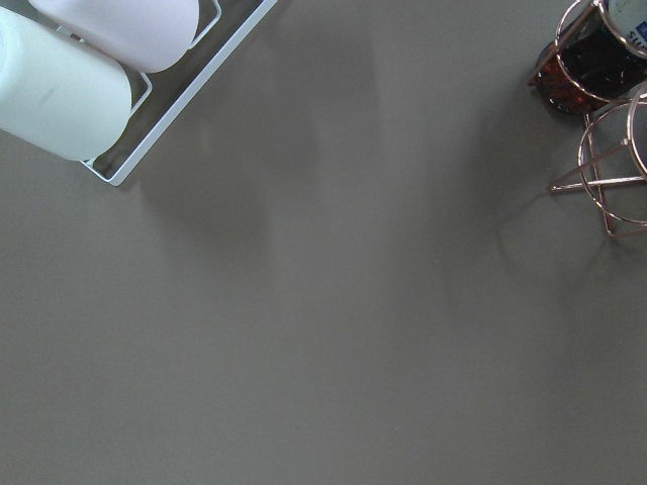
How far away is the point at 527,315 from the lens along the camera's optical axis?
362 mm

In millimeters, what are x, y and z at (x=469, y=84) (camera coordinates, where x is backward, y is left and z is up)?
(-389, -120, 133)

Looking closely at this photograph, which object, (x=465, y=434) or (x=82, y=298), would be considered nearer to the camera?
(x=465, y=434)

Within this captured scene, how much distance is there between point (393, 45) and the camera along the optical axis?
0.40 meters

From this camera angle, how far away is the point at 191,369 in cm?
36.7

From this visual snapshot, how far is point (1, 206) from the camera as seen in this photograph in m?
0.39

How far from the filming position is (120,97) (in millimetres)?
300

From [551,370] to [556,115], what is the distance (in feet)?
0.67

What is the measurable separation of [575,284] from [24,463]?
17.70 inches

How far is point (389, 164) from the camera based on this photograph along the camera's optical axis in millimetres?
383

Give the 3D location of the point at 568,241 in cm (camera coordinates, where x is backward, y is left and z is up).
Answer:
(-36.8, -19.2, 0.3)

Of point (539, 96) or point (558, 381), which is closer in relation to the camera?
point (558, 381)

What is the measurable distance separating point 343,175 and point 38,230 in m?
0.26

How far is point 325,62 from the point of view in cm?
39.7

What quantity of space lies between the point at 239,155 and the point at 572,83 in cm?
25.7

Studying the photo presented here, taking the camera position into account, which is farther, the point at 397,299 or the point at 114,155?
the point at 114,155

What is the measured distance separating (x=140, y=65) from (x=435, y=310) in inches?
10.82

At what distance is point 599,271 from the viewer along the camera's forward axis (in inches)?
14.33

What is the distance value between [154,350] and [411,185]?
0.24 meters

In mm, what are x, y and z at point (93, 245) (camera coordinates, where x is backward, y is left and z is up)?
(-384, 188, 0)

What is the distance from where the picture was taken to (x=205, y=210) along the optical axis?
38.4 centimetres
